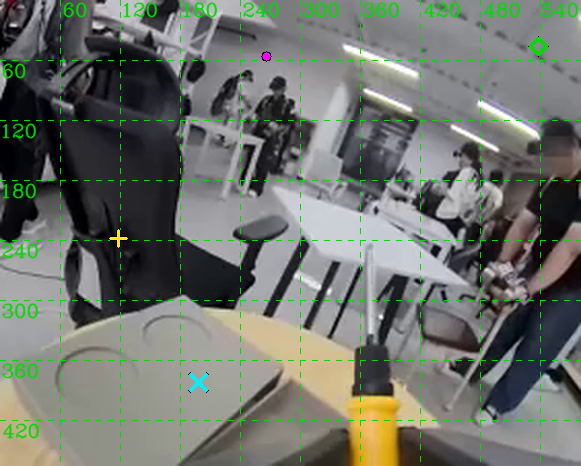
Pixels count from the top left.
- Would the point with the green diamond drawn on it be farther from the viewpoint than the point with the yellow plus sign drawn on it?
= Yep
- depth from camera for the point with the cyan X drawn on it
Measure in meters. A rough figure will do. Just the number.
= 0.3
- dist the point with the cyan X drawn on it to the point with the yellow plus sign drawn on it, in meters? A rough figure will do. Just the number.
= 0.6
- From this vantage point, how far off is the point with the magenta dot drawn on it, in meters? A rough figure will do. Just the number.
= 5.4
